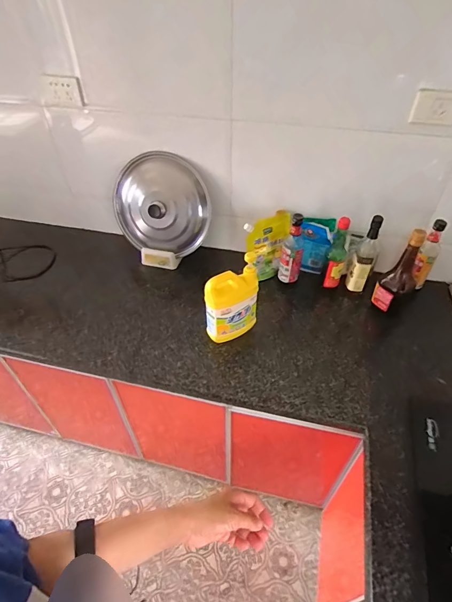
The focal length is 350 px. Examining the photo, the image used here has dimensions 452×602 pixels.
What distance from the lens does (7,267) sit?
4.069 ft

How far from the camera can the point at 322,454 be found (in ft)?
4.874

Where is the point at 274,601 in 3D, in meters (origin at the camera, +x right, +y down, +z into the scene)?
(0.157, 0.962, 1.131)

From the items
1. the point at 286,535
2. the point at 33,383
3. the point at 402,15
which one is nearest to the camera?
the point at 402,15

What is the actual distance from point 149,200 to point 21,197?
653 millimetres

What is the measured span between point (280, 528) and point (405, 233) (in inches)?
43.58

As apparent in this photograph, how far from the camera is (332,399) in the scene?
84.9 centimetres

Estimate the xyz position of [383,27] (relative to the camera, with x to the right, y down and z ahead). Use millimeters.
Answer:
(424, -739, 952)

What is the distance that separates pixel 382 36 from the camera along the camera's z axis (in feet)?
3.217

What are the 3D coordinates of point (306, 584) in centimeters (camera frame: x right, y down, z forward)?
(26.6, 93.6, 116.6)

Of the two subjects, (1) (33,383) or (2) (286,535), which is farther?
(1) (33,383)

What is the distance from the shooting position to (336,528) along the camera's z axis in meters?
1.287

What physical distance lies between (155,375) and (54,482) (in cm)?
87.1

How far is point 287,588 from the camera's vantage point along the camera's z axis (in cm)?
116.0

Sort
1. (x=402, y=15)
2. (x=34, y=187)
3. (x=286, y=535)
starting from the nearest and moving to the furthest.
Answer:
1. (x=402, y=15)
2. (x=286, y=535)
3. (x=34, y=187)

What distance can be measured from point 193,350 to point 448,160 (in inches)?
32.99

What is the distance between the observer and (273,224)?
1.075 meters

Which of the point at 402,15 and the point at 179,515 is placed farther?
the point at 402,15

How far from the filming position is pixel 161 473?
1.415 metres

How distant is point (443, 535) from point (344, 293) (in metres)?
0.638

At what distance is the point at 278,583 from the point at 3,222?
1.656 m

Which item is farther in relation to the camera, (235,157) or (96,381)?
(96,381)

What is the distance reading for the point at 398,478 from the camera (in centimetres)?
72.2
